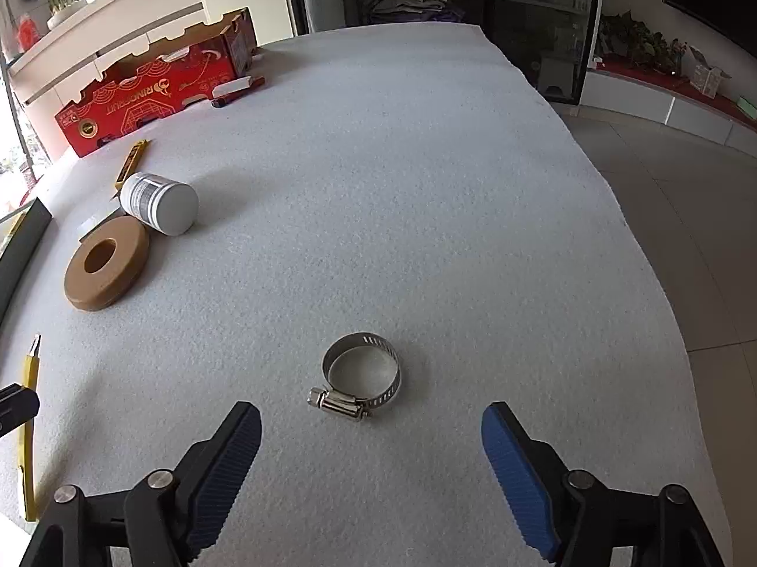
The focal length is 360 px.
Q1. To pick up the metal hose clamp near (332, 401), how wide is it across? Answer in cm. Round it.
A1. 4 centimetres.

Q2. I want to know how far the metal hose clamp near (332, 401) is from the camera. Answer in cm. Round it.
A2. 16 centimetres.

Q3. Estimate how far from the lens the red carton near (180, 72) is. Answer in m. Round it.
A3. 0.34 metres.

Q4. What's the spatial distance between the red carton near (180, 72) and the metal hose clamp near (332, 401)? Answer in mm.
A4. 450 millimetres.

